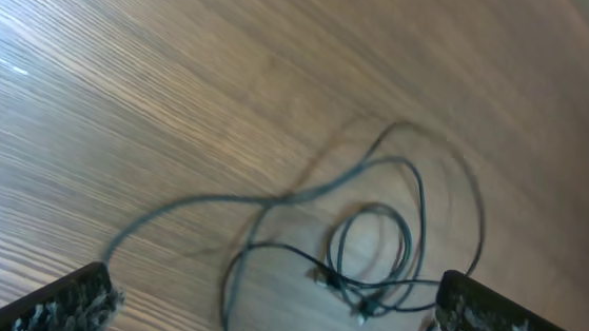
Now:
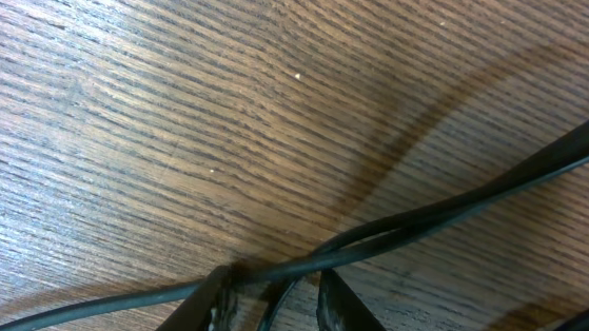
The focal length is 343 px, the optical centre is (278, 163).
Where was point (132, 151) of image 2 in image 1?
[238, 153]
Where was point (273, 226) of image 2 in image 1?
[275, 182]
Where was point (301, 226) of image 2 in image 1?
[284, 183]
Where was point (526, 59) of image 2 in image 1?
[345, 140]
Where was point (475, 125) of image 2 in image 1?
[333, 157]
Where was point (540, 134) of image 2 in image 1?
[350, 161]
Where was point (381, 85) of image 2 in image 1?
[309, 142]
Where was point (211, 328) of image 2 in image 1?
on the gripper
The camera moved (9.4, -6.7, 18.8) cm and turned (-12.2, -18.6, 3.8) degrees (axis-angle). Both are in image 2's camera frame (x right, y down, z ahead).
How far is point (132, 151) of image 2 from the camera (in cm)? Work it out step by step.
Match in image 1: (238, 153)
Lens distortion: small
Corrected for the turn = (238, 153) rotated by (12.2, 18.6, -3.8) degrees = (348, 76)
Shift in x = 348 - 132 = 216 px
Pixels from centre = 348 - 278 = 70 px
Depth = (focal length · move right - pixels from centre · move ahead) / shift = (343 · 9.4 - 70 · 18.8) / 216 = (3224.2 - 1316) / 216 = 1908.2 / 216 = 8.8 cm
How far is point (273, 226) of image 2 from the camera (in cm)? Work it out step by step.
Match in image 1: (275, 182)
Lens distortion: small
Corrected for the turn = (275, 182) rotated by (12.2, 18.6, -3.8) degrees = (390, 103)
Shift in y = 103 - 226 = -123 px
Pixels from centre = 103 - 163 = -60 px
Depth = (focal length · move down - pixels from centre · move ahead) / shift = (343 · (-6.7) - (-60) · 18.8) / (-123) = (-2298.1 - (-1128)) / (-123) = -1170.1 / (-123) = 9.5 cm
